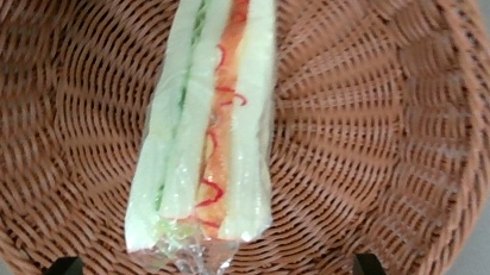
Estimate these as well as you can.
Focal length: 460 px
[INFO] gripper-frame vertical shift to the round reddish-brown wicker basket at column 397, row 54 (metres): up 0.065
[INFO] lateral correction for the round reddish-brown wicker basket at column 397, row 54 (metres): right 0.082
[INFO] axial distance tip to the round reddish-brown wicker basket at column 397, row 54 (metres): 0.121
